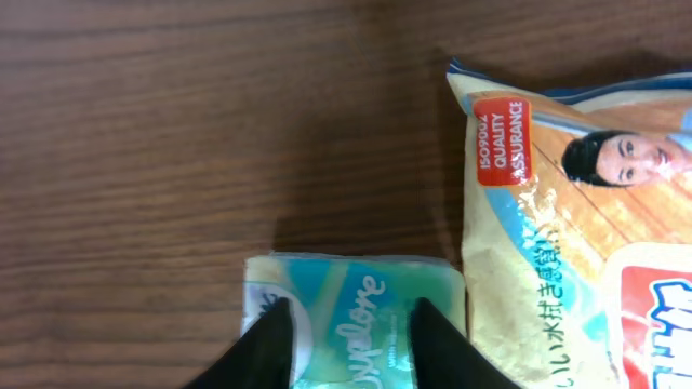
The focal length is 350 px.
Prompt: Tell me if the spot at x=290, y=106 is nearer to the camera than 7 cm.
A. Yes
B. No
Response: B

Prompt: I'd like to know which is nearer the camera: the spot at x=397, y=120 or the spot at x=474, y=226.
A. the spot at x=474, y=226
B. the spot at x=397, y=120
Response: A

Prompt: Give me the depth of the spot at x=295, y=142.
A. 7 cm
B. 3 cm
C. 15 cm
D. 33 cm
Response: C

Prompt: Of the spot at x=110, y=343 and the spot at x=630, y=242, which sits deeper in the scene?
A. the spot at x=110, y=343
B. the spot at x=630, y=242
Response: A

Prompt: Taking depth into account, what's the distance between the spot at x=290, y=106 and the spot at x=474, y=226?
A. 6 cm
B. 9 cm
Response: B

Prompt: Is the spot at x=613, y=91 less than 20 cm out from the lens?
A. No
B. Yes
Response: B

